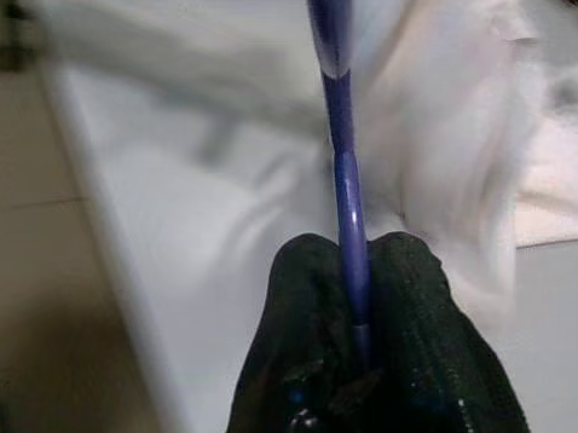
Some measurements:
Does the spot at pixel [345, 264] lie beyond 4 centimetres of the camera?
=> yes
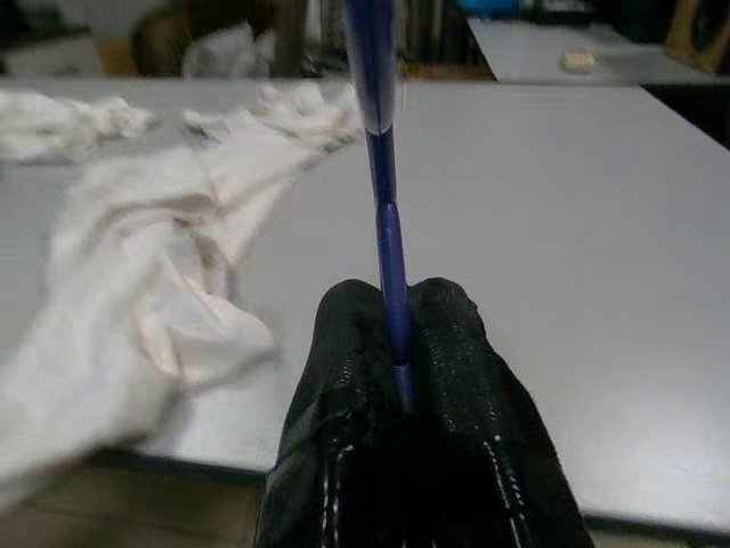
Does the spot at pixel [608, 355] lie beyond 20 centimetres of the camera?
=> yes
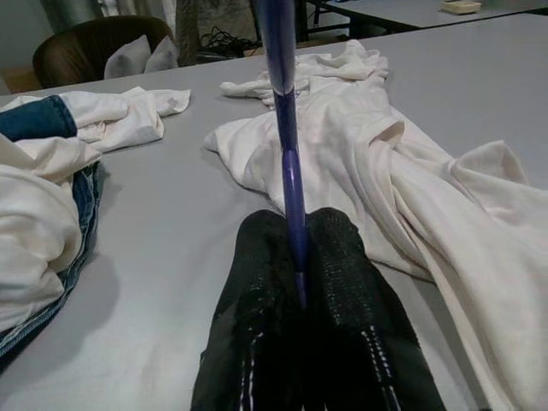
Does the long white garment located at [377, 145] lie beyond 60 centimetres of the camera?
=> no
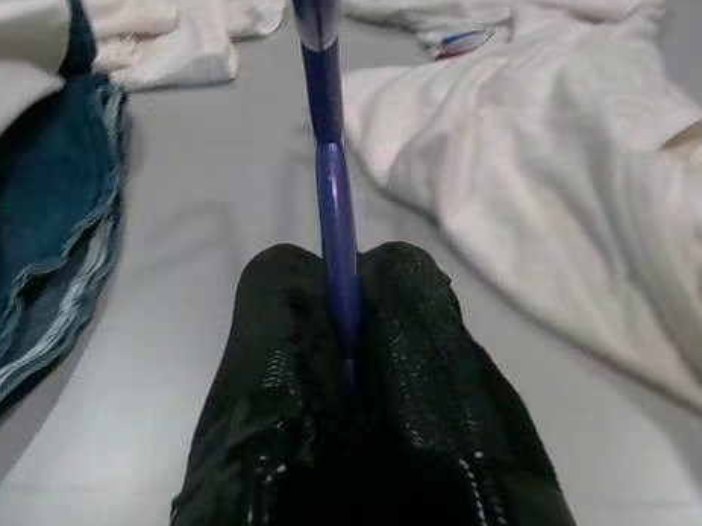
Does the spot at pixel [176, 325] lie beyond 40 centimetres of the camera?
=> no
